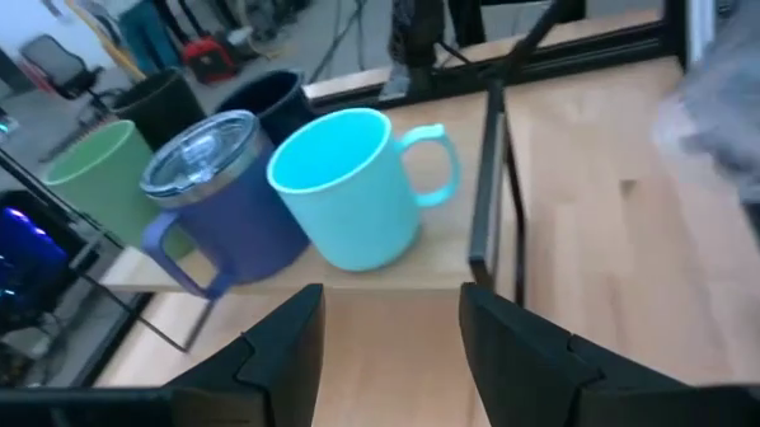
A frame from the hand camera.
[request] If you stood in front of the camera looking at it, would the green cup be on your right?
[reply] yes
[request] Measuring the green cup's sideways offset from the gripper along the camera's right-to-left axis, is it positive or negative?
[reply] positive
